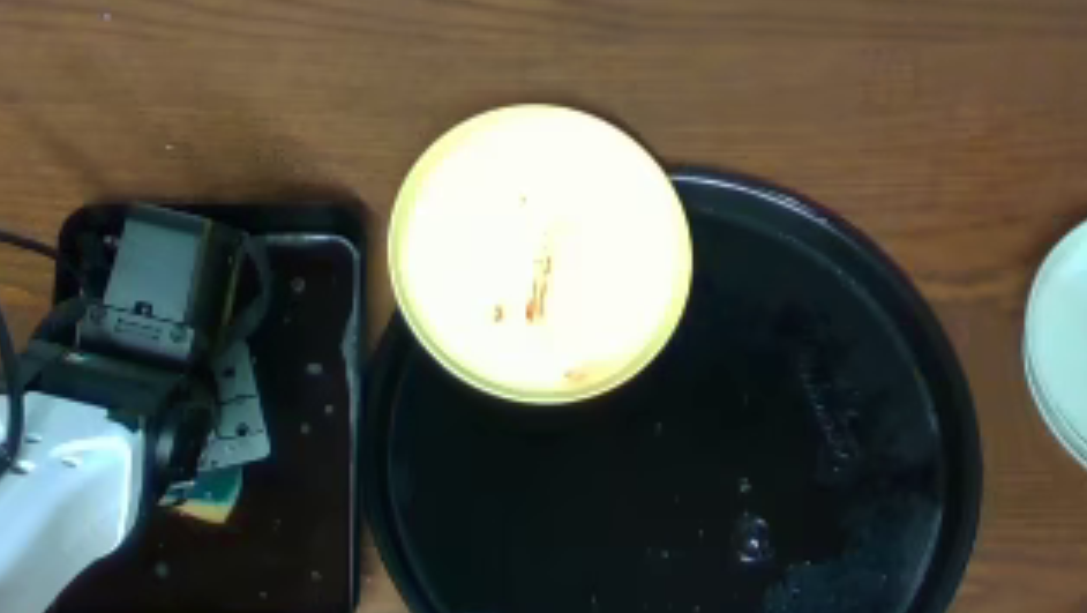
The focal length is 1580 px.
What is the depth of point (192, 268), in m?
0.694
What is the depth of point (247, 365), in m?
0.820
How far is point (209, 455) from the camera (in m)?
0.821
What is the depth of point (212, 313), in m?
0.722
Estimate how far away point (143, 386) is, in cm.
64.3
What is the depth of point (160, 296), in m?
0.695
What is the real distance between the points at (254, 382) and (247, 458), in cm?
4.0
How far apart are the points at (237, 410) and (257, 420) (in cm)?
1.2
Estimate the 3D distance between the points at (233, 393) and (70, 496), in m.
0.250
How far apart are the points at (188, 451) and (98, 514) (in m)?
0.080
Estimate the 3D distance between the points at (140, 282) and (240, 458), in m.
0.153
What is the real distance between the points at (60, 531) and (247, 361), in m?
0.260
